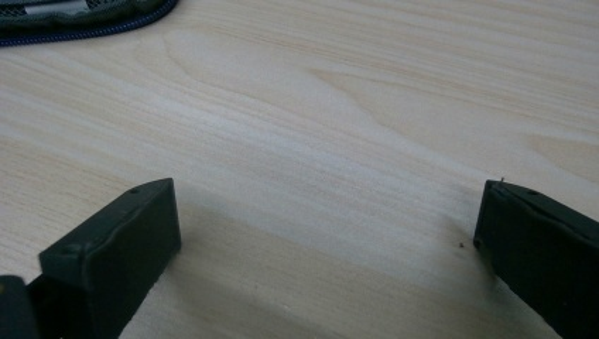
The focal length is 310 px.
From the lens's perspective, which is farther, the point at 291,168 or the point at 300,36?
the point at 300,36

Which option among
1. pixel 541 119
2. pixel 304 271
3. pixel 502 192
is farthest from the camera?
pixel 541 119

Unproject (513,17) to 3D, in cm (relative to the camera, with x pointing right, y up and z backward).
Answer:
(10.5, 7.5, -15.0)

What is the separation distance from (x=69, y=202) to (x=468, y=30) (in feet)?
0.598

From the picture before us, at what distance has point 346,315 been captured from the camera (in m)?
0.091

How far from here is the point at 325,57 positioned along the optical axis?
137 millimetres

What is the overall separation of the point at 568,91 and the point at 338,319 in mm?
135

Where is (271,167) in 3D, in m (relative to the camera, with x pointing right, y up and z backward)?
(-0.010, 0.001, -0.112)

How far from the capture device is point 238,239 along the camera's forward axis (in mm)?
100

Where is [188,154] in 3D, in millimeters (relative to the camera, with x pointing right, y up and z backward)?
(-41, 5, -114)

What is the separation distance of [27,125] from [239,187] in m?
0.089

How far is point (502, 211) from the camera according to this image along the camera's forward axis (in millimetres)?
76

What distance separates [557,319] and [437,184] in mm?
53

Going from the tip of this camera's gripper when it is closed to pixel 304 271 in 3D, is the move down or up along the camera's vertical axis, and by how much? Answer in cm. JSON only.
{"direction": "down", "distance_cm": 2.6}

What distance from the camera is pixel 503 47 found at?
0.462 feet

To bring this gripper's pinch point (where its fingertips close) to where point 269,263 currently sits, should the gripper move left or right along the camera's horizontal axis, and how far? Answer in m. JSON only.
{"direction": "left", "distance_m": 0.018}

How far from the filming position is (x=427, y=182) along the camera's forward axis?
4.35 inches

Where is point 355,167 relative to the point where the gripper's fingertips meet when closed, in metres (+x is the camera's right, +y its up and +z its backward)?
(0.012, 0.007, 0.000)

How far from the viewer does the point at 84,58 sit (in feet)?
0.441

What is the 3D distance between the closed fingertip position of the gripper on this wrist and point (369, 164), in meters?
0.019

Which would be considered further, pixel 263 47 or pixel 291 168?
pixel 263 47

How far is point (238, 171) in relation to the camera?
0.365 feet

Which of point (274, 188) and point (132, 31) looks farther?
point (132, 31)

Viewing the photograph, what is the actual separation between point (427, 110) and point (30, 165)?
15.2 cm

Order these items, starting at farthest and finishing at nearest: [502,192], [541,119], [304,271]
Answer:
[541,119], [304,271], [502,192]

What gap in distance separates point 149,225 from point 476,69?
142 mm

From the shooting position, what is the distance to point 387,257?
99 millimetres
